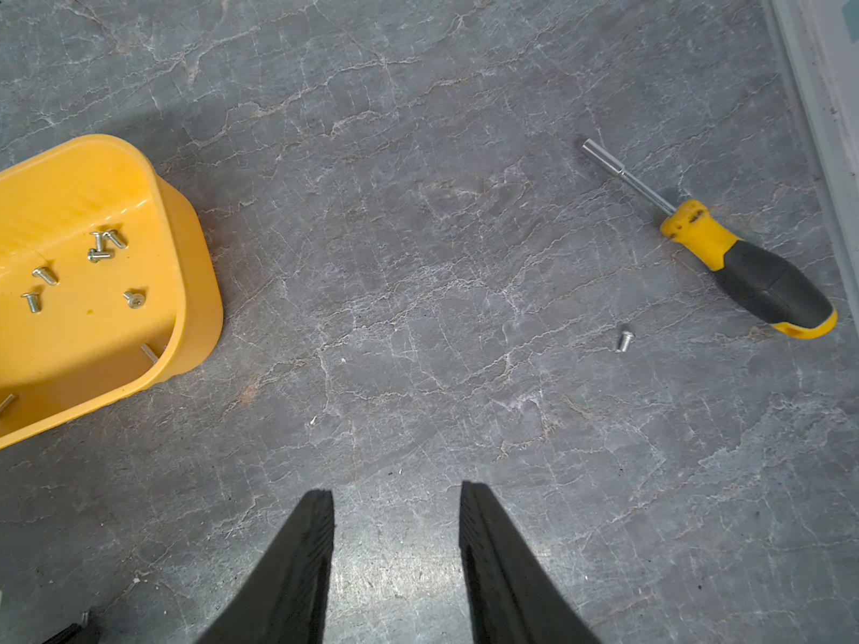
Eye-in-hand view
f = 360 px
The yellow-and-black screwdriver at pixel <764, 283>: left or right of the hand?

right

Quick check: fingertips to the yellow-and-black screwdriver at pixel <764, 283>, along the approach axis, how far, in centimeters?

14.7

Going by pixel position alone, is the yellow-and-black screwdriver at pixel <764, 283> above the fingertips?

yes

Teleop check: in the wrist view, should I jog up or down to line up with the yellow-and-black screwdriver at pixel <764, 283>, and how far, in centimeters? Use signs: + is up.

0.3

